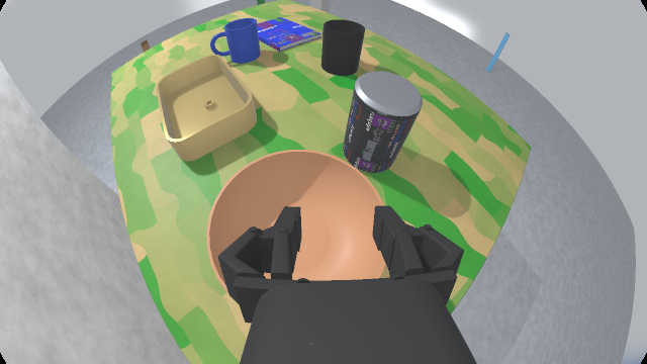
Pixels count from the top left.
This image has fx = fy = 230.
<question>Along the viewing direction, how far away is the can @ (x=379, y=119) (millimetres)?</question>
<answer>Roughly 208 millimetres.</answer>
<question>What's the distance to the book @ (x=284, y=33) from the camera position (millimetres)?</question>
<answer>About 467 millimetres.</answer>
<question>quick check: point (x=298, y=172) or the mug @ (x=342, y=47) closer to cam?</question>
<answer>Point (x=298, y=172) is closer to the camera.</answer>
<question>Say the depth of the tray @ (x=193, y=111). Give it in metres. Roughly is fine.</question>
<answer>Approximately 0.33 metres.</answer>
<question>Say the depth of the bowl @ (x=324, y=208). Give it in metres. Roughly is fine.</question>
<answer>About 0.26 metres.</answer>
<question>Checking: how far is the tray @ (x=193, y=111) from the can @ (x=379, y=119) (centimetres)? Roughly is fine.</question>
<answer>It's about 31 centimetres.</answer>
